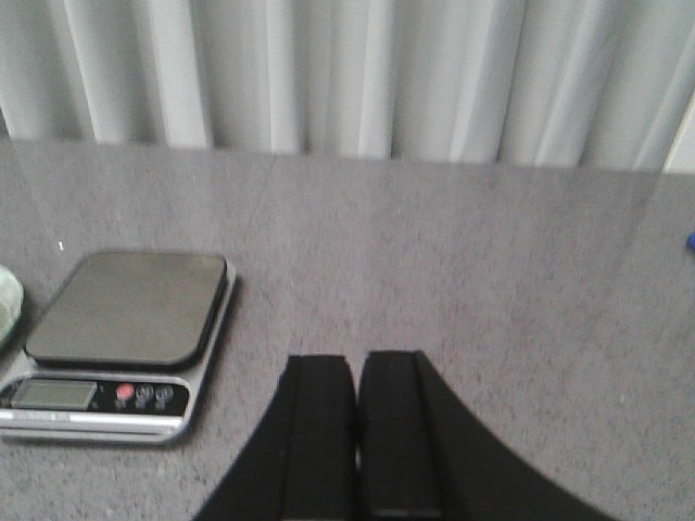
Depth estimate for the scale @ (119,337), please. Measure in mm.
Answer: Close to 428mm.
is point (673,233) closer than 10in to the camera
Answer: No.
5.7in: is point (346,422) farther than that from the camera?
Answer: No.
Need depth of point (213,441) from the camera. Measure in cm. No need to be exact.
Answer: Roughly 39cm.
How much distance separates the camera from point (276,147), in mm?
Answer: Maybe 794mm.
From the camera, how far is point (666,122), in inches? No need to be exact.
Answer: 29in.
